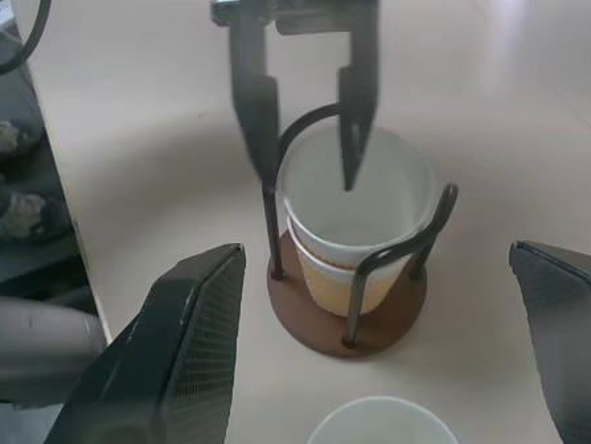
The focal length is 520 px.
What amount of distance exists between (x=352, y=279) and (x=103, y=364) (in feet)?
0.586

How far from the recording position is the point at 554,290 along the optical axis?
83 millimetres

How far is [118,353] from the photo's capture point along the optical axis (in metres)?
0.067

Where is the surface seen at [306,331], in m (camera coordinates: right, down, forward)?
(0.007, 0.067, 0.323)

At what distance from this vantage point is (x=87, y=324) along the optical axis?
19.15 inches

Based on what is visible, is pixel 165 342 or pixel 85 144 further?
pixel 85 144

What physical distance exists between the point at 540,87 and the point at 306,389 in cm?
31.3

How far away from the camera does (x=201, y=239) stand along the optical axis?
0.361 meters

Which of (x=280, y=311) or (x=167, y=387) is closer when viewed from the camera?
(x=167, y=387)

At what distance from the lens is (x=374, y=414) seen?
246 mm

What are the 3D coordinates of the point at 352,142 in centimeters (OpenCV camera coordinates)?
(2.4, -3.3, 21.7)

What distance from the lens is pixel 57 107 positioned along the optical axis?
1.378ft

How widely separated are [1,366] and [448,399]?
33.2 centimetres

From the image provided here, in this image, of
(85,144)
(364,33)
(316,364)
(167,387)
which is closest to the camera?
(167,387)

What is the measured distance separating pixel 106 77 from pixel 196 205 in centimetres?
15.0

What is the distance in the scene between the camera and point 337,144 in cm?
24.1

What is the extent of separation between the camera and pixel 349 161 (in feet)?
0.731

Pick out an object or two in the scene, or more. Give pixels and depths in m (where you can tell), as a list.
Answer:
- stacked cups [357, 212]
- holder [353, 324]: 0.283 m
